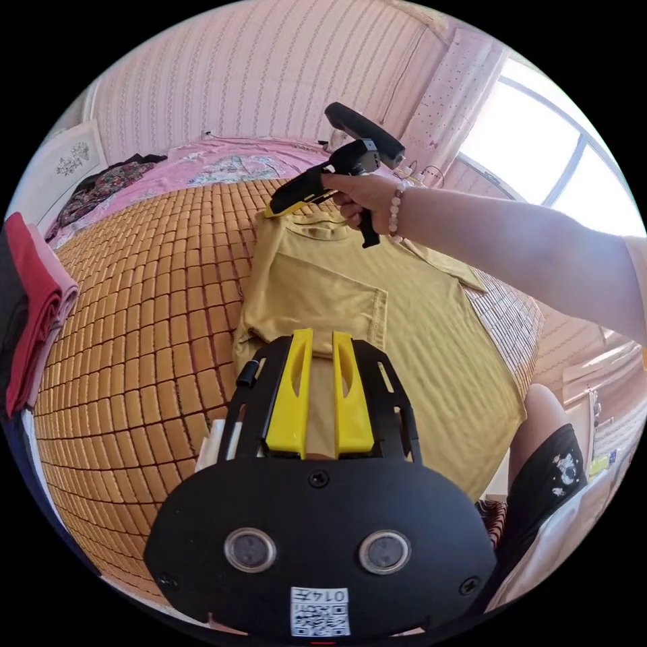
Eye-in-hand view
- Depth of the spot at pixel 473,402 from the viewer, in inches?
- The spot at pixel 473,402 sits about 9.1 inches away.
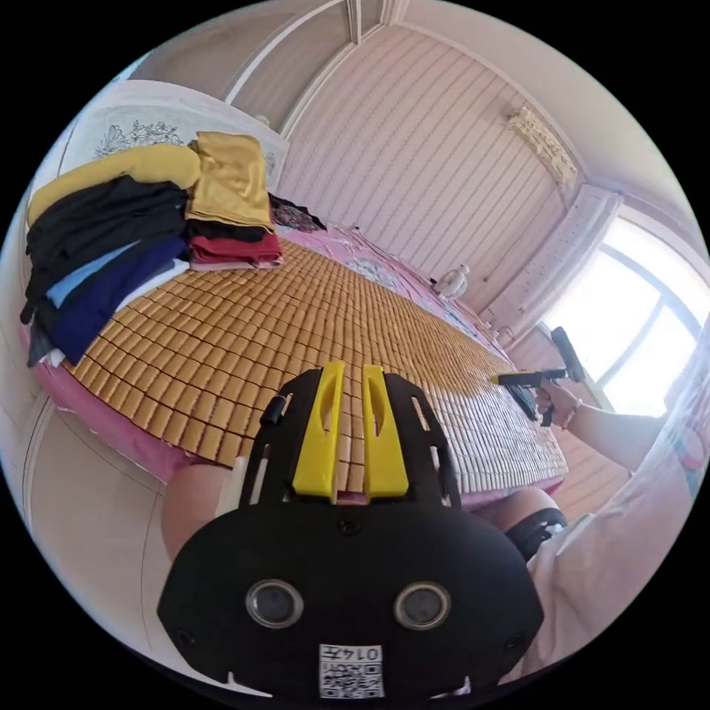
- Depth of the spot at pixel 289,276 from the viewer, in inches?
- The spot at pixel 289,276 sits about 21.3 inches away.
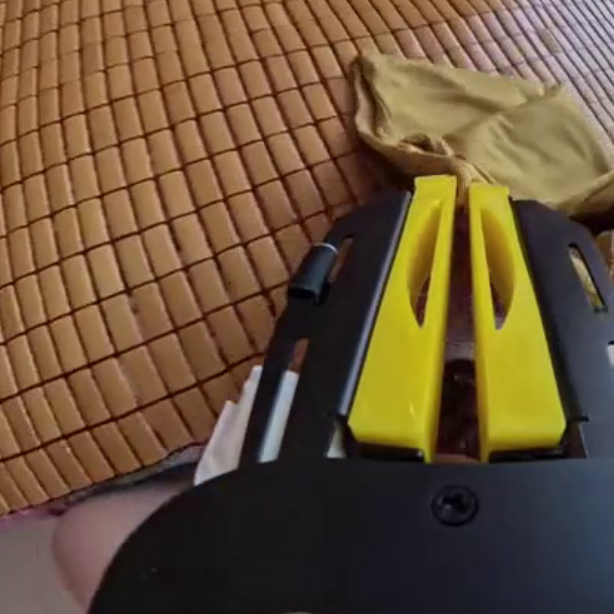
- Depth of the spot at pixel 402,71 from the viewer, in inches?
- The spot at pixel 402,71 sits about 13.7 inches away.
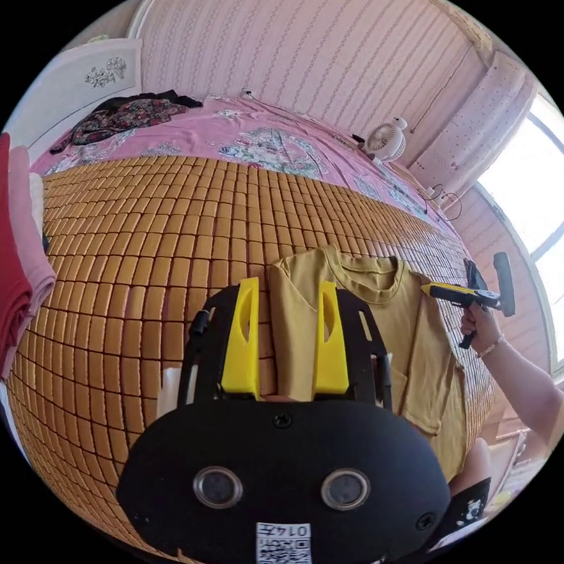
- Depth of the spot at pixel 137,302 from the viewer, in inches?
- The spot at pixel 137,302 sits about 6.4 inches away.
